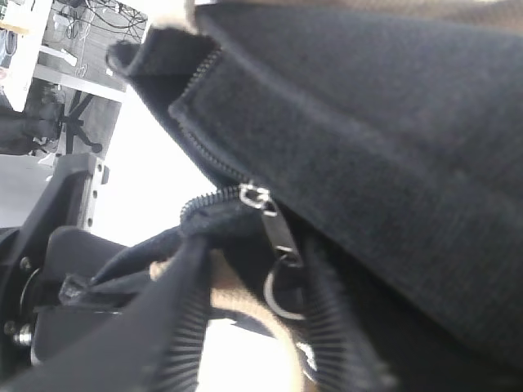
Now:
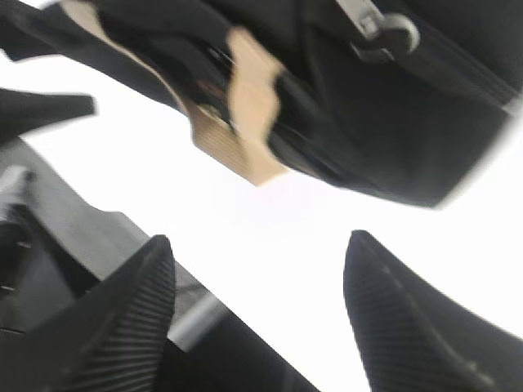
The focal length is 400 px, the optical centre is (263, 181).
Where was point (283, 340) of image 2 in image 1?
out of view
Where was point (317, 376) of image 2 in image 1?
out of view
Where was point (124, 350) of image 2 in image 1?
on the gripper
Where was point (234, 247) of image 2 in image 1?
out of view
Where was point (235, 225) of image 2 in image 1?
out of view
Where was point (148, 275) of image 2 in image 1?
on the gripper
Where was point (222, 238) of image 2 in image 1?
out of view
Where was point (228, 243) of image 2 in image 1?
out of view
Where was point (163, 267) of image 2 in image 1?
on the gripper
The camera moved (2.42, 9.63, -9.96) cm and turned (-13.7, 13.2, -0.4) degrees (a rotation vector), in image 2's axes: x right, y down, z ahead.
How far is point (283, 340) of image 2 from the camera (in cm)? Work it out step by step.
In image 1: out of view, so can't triangulate
Estimated depth ≈ 36.2 cm
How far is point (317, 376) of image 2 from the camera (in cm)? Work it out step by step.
In image 1: out of view, so can't triangulate
Estimated depth ≈ 34.6 cm
